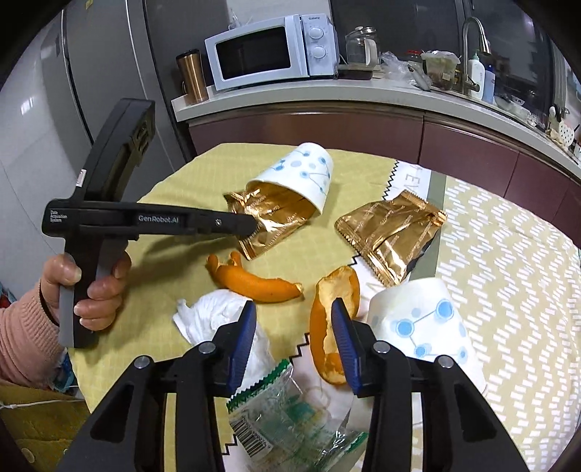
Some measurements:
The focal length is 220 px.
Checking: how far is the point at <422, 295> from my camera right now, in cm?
10
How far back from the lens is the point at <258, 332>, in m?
0.13
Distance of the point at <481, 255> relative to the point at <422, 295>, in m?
0.14
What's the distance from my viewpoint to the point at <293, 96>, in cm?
48
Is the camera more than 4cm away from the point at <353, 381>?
Yes
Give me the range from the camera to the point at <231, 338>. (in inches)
3
